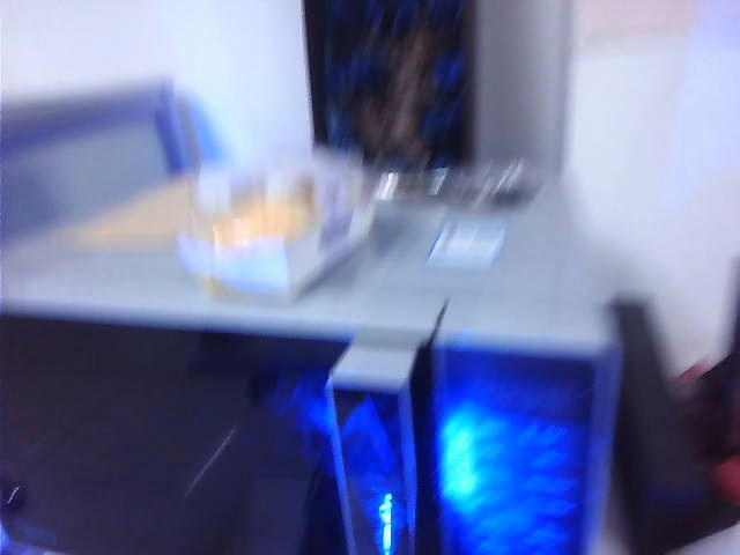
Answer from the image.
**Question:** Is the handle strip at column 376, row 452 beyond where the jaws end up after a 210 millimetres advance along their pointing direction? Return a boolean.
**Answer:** false

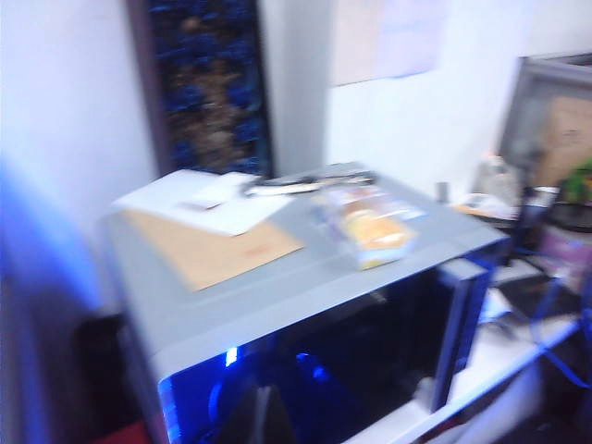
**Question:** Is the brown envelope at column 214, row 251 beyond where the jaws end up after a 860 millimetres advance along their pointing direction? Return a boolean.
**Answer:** false

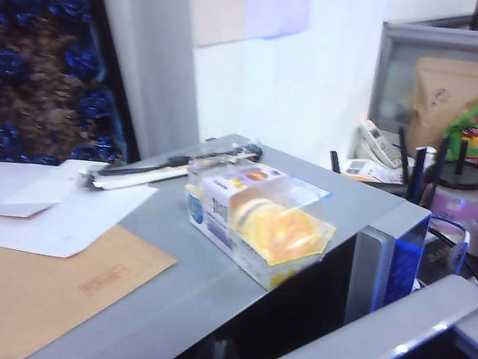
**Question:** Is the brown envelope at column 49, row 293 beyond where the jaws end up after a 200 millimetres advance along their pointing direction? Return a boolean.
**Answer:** false

